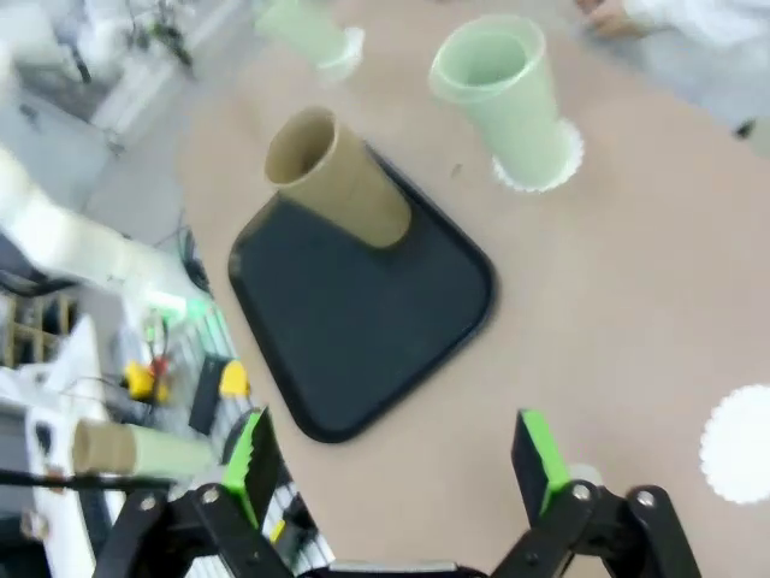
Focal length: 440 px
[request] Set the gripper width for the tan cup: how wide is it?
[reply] About 2.9 inches.
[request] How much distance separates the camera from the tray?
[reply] About 18.4 inches.
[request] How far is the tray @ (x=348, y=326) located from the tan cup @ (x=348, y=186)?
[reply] About 6.4 inches.
